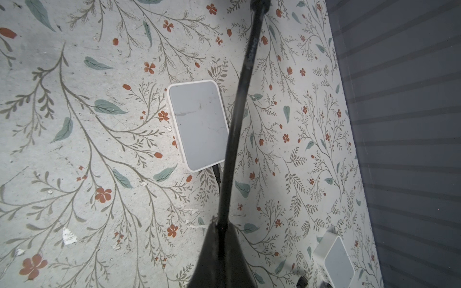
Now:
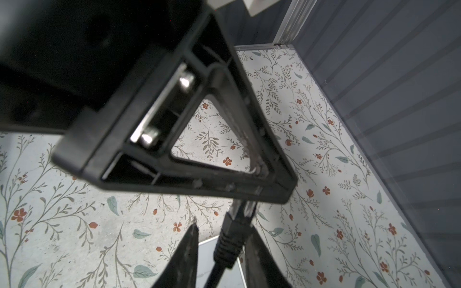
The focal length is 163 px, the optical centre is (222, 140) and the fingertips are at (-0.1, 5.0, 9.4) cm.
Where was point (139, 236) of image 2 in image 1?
[96, 66]
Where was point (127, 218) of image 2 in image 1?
[71, 39]
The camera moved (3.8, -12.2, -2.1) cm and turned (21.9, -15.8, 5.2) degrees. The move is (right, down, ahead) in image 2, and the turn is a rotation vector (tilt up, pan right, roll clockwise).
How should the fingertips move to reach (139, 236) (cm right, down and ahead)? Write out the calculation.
Same point in image 1: (96, 66)
Lens distortion: small, but non-square pixels can throw off triangulation
Estimated depth: about 24.3 cm
Right of the camera: about -12.3 cm
Down from the camera: about 13.4 cm
From the fingertips = (right, down, depth) - fingertips = (-12.3, 13.4, 24.3) - (-0.1, 5.0, 9.4) = (-12.2, 8.4, 14.9) cm
Is that point where the fingertips would close? no
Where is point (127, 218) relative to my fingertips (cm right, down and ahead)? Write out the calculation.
Same point in image 1: (71, 39)
Lens distortion: small, but non-square pixels can throw off triangulation
Estimated depth: about 24.8 cm
Right of the camera: about -14.4 cm
Down from the camera: about 11.2 cm
From the fingertips = (right, down, depth) - fingertips = (-14.4, 11.2, 24.8) - (-0.1, 5.0, 9.4) = (-14.3, 6.2, 15.4) cm
Is that point where the fingertips would close? no
